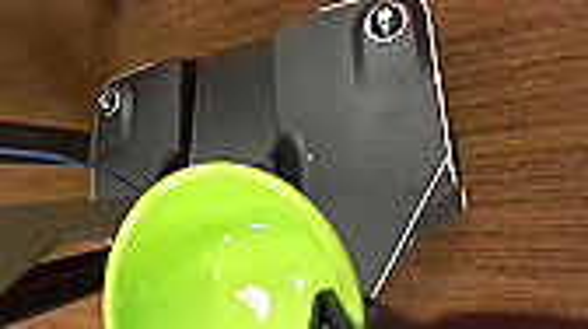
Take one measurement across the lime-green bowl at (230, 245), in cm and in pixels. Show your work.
Actual size ≈ 10.5 cm
Edges: (113, 245), (341, 245)
Size in pixels = 341 - 113 = 228 px
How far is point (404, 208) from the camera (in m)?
0.389
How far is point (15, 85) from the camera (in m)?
1.136
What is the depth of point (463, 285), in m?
0.586
